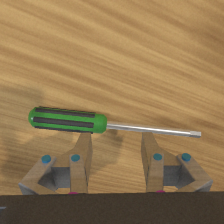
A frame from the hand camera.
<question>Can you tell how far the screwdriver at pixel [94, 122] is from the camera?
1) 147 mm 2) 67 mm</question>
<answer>1) 147 mm</answer>
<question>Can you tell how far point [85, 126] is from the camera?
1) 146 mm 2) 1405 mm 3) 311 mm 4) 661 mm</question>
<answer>1) 146 mm</answer>
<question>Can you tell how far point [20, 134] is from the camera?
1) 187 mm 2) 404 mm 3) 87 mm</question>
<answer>1) 187 mm</answer>
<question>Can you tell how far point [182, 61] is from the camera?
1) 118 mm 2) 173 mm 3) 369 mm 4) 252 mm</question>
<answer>1) 118 mm</answer>
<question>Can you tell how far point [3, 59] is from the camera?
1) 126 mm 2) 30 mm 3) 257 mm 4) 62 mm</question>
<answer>1) 126 mm</answer>
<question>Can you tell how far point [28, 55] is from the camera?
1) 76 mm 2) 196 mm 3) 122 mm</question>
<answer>3) 122 mm</answer>
